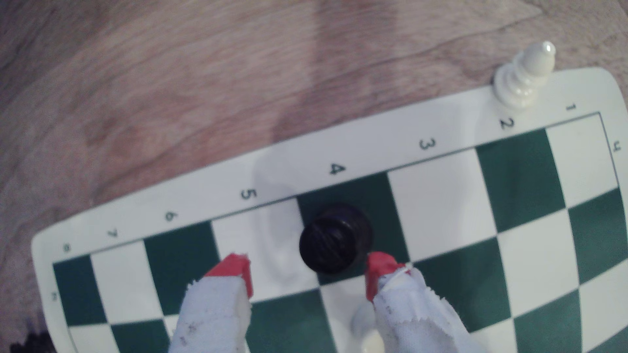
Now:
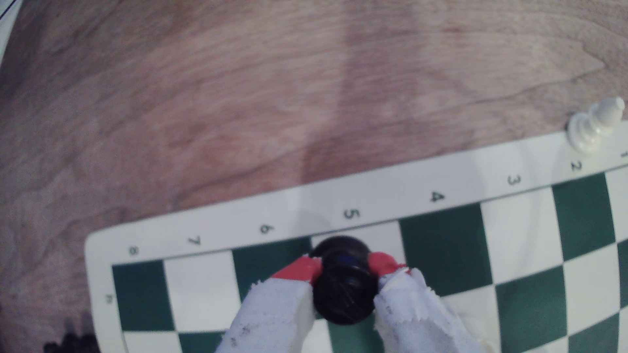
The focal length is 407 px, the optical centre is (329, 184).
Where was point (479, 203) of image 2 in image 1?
[386, 172]
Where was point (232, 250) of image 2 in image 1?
[143, 240]
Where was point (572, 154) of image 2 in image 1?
[501, 110]
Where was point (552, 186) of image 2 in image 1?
[477, 148]
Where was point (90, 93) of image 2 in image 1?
[28, 102]
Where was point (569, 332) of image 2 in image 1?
[514, 314]
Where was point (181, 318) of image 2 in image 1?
[110, 310]
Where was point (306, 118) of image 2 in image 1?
[203, 100]
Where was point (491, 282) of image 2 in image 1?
[408, 258]
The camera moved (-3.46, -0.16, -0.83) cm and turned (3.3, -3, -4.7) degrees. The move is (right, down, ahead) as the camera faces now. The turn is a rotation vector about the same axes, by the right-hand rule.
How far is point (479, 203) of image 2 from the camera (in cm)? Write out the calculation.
In image 1: (386, 172)
Lens distortion: too large to triangulate
Estimated depth: about 16.6 cm
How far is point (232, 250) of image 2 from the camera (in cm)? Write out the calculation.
In image 1: (143, 240)
Lens distortion: too large to triangulate
Estimated depth: about 17.8 cm
